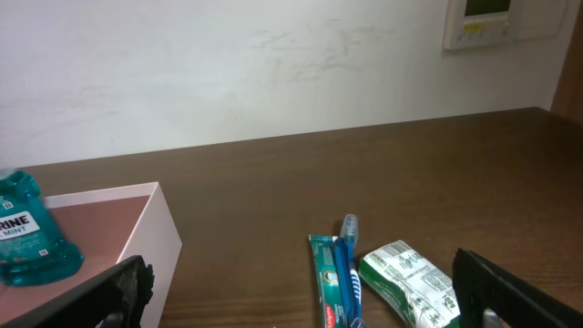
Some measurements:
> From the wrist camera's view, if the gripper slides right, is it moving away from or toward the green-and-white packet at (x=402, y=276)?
Toward
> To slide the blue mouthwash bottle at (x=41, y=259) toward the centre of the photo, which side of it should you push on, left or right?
Left
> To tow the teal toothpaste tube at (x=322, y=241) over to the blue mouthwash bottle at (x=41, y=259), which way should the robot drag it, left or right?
Left
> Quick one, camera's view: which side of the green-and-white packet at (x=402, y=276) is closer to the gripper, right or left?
Left
